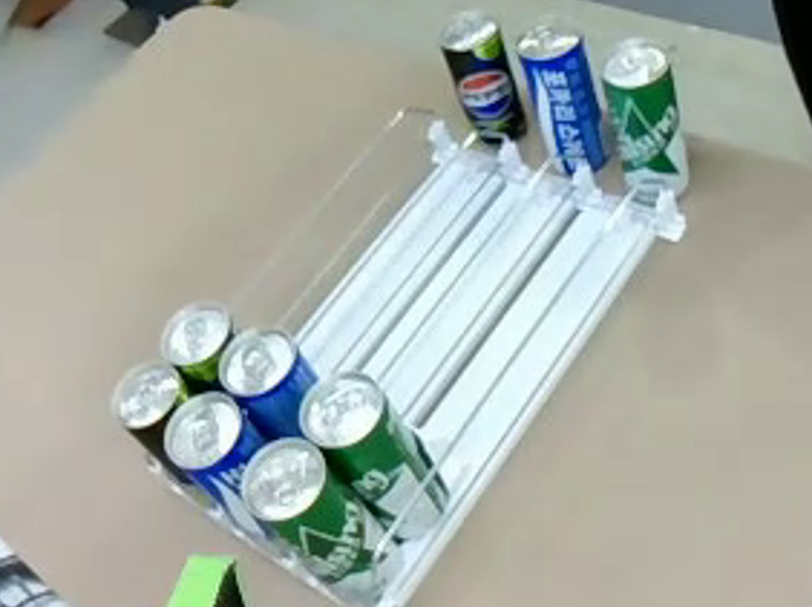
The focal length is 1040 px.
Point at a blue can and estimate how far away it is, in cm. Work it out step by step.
Pixel: (263, 369)
Edges: (242, 407), (303, 359)
Size in pixels = √((303 - 242)² + (407 - 359)²) = 78 px
Real size ≈ 4.8 cm
Depth = focal length × real size / size in pixels = 1040 × 4.8 / 78 = 64.0 cm
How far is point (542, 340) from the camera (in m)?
0.755
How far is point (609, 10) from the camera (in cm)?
246.4
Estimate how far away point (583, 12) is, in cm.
247.6
